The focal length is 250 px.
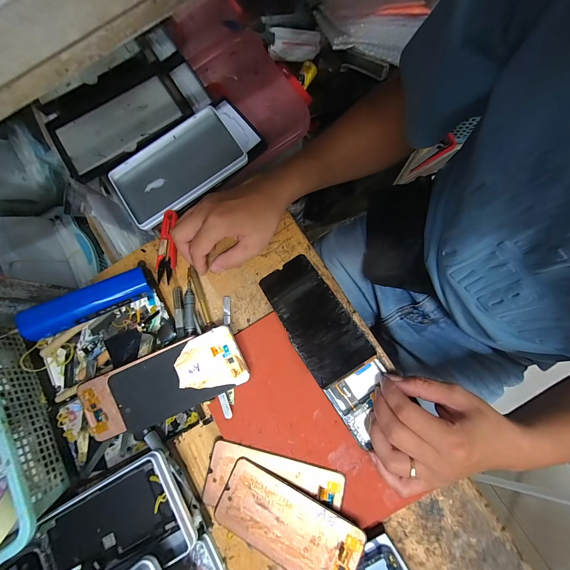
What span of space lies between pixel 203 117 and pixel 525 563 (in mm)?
637

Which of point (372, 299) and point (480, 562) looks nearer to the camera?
point (480, 562)

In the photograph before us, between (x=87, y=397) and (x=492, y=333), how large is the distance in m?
0.52

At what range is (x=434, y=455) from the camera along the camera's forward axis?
222 mm

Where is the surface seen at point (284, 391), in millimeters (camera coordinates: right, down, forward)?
(-1, 126, 296)

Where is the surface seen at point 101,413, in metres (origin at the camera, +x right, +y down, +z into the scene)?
(-0.208, 0.146, 0.285)

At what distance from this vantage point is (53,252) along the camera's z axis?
448 mm

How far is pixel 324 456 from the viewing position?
0.28 metres

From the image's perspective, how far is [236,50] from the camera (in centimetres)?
38.8

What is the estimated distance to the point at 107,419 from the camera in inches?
11.21

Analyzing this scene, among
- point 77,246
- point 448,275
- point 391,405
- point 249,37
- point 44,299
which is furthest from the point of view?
point 77,246

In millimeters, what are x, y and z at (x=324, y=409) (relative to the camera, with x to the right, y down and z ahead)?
(46, 144, 290)

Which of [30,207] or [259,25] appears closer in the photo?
[259,25]

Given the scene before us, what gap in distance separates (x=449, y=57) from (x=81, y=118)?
462 millimetres

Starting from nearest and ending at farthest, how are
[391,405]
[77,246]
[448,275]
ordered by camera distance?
[391,405], [448,275], [77,246]

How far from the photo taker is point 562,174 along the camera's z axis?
7.58 inches

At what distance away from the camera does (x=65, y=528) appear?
265mm

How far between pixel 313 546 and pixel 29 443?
320 millimetres

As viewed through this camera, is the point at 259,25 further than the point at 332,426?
Yes

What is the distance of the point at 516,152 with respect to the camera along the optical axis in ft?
0.66

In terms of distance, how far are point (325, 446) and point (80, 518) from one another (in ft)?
0.89

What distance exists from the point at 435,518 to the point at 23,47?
50.1 centimetres

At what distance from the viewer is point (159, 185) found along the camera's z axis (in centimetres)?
35.5
